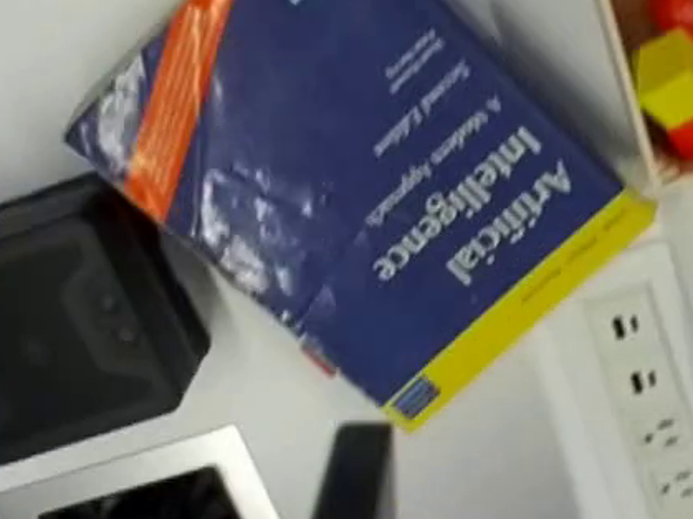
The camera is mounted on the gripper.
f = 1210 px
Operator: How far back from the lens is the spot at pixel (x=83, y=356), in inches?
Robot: 25.8 inches.
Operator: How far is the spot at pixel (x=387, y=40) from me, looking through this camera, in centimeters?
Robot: 60.7 centimeters.
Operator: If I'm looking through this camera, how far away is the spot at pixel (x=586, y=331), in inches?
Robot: 27.5 inches.
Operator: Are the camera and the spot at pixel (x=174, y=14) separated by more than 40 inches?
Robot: No.
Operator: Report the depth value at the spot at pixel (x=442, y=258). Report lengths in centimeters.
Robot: 64.2 centimeters.
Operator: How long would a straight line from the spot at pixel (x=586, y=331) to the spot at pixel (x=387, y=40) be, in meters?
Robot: 0.212 meters.
